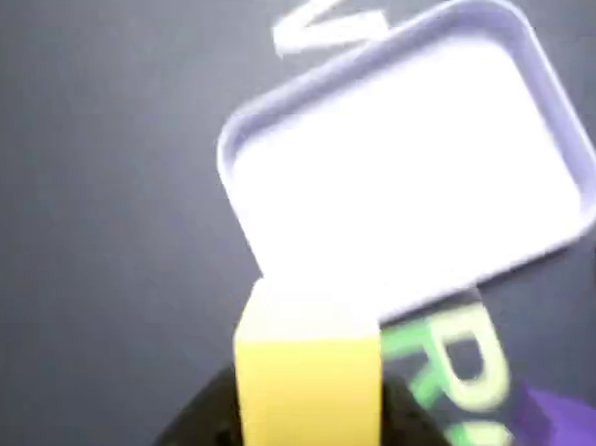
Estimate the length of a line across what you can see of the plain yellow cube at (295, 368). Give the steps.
True size ≈ 3.4 cm
Edges: (236, 370), (381, 366)
Size in pixels = sqrt((381 - 236)^2 + (370 - 366)^2) = 145 px
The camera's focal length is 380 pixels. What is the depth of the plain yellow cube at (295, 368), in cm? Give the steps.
Distance from the camera = focal length * true size / size in pixels = 380 * 3.4 / 145 = 8.9 cm
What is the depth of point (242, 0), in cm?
15.5
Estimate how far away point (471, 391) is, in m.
0.154
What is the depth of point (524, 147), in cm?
14.8
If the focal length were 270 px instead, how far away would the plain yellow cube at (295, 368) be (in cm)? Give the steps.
Distance from the camera = focal length * true size / size in pixels = 270 * 3.4 / 145 = 6.3 cm
